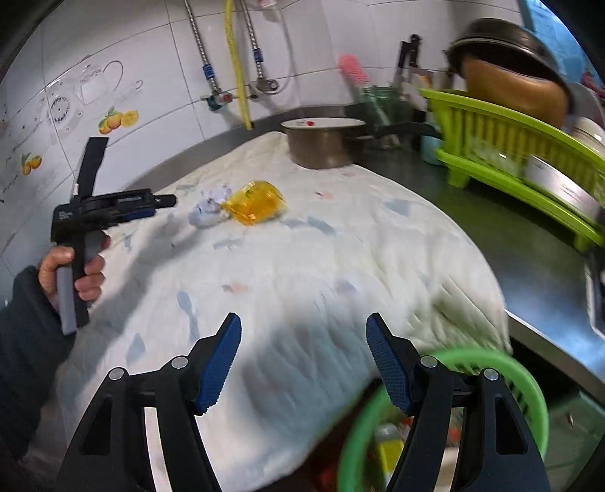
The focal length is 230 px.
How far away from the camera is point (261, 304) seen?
0.790 ft

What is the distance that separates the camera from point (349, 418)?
0.684ft

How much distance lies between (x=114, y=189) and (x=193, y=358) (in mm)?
535

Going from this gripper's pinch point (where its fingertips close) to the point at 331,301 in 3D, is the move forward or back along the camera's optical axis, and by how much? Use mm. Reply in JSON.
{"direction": "forward", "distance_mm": 96}

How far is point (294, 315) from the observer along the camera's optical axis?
22.3 centimetres

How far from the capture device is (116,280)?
1.090 feet

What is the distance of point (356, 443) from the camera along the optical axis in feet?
0.566

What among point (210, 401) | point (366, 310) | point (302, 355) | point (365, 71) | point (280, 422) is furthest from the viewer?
point (365, 71)

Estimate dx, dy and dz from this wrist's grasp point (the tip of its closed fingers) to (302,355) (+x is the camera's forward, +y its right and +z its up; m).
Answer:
(0.061, 0.000, -0.049)

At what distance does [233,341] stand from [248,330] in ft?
0.401

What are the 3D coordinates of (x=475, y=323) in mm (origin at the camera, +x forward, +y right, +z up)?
(207, 202, -76)

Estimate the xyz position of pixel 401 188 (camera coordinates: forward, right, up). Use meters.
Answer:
(0.362, 0.170, 0.118)

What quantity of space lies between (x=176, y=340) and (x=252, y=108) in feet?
1.904

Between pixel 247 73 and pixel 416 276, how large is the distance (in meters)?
0.595

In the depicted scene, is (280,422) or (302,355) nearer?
(280,422)

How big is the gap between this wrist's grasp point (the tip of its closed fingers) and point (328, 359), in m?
0.079

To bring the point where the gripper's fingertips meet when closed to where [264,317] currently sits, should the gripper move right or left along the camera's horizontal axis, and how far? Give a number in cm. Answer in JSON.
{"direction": "left", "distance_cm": 3.8}

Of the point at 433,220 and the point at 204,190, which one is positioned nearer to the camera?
the point at 433,220

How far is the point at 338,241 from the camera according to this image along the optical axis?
28.9 centimetres

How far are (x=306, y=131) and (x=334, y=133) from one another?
5.6 cm

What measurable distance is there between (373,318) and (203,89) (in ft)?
1.968

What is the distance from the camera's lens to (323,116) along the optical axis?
0.570 meters

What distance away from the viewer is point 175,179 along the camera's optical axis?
468mm

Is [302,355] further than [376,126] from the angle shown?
No

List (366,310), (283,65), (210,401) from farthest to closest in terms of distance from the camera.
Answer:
1. (283,65)
2. (366,310)
3. (210,401)

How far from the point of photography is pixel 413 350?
82 millimetres

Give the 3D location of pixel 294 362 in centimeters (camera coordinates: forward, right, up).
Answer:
(18.7, -0.6, -9.0)
